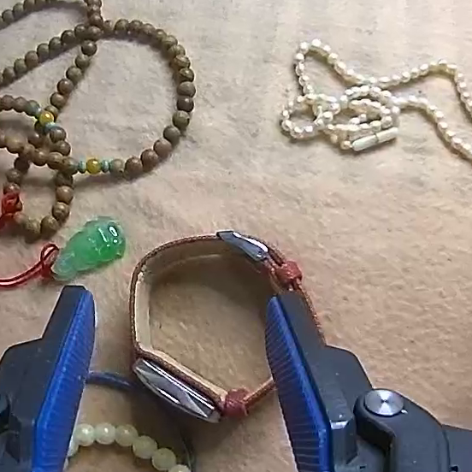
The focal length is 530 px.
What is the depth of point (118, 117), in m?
0.209
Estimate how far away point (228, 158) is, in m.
0.192
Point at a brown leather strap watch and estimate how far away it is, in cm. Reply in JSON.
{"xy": [175, 384], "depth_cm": 14.4}
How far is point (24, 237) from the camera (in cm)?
19.6
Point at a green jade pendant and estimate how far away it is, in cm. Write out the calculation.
Position in the image: (99, 241)
Endpoints: (54, 260), (122, 231)
Apparent span = √((122 - 54)² + (260 - 231)²) = 74 px
Physical span ≈ 2.7 cm
Distance from the camera = focal length · physical span / apparent span = 530 · 2.7 / 74 = 19.3 cm
